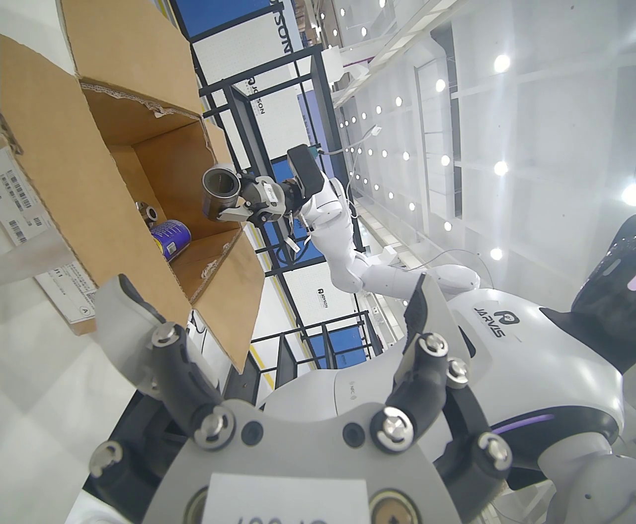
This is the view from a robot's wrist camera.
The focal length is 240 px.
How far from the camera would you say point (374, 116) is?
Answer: It's 242.0 inches away.
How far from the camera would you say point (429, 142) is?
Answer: It's 203.7 inches away.
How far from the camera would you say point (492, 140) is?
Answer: It's 163.8 inches away.
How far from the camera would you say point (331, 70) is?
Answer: It's 172.6 inches away.
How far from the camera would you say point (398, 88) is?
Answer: It's 206.2 inches away.
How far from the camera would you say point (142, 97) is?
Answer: It's 10.5 inches away.
